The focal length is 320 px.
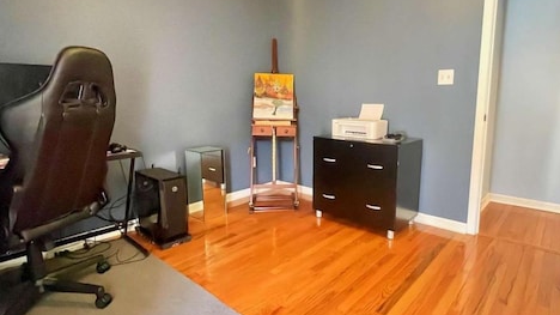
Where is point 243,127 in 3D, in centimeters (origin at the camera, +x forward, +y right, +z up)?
(331, -36, 31)

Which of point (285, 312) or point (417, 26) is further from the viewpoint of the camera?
point (417, 26)

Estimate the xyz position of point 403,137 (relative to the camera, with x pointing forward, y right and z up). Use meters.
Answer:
(2.50, 1.01, 0.17)

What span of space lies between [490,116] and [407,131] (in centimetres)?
81

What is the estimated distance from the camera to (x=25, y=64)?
2.00 m

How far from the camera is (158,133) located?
2710mm

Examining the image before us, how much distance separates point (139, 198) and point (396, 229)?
196 cm

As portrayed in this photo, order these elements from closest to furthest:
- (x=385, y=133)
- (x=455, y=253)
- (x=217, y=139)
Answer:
1. (x=455, y=253)
2. (x=385, y=133)
3. (x=217, y=139)

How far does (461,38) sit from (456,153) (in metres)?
0.85

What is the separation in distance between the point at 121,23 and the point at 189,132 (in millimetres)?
979

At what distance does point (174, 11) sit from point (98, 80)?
148 cm

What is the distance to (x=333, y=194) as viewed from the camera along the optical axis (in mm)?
2601

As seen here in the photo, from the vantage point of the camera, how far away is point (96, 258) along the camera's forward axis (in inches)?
84.6

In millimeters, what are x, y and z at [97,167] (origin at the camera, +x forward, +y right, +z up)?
(1629, -874, -43)

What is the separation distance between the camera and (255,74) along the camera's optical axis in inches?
125

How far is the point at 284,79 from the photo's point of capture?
313cm

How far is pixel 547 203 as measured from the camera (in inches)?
110

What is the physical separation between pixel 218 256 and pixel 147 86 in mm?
1432

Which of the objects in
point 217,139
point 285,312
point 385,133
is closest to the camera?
point 285,312

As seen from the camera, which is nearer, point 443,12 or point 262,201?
point 443,12

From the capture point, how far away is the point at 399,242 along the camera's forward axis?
89.4 inches

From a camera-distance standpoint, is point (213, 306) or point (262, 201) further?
point (262, 201)

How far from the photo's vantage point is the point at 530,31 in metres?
2.67
